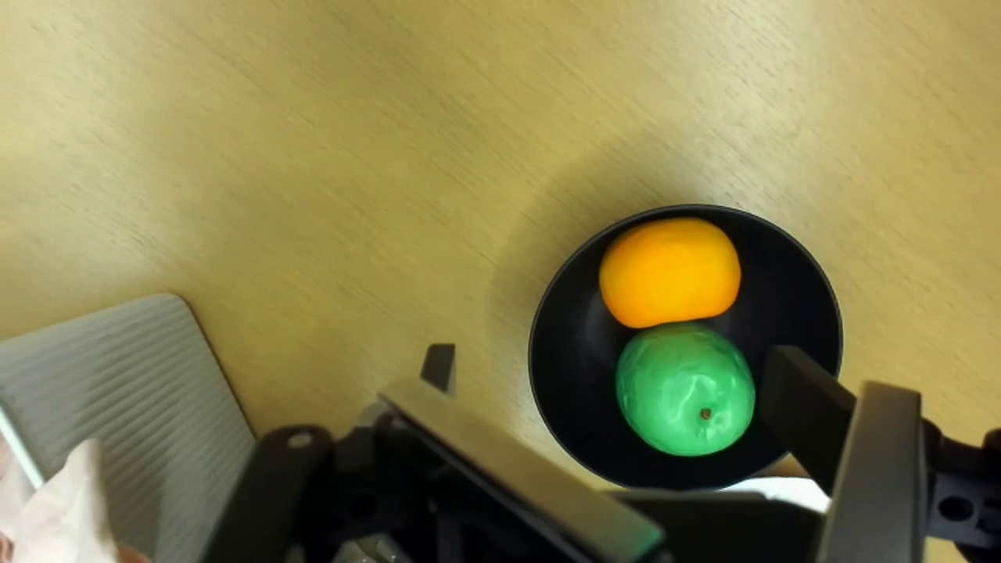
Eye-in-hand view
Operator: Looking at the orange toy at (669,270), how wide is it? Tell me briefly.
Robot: Close to 77 millimeters.
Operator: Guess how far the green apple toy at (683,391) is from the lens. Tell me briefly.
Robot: 317 millimeters, roughly.
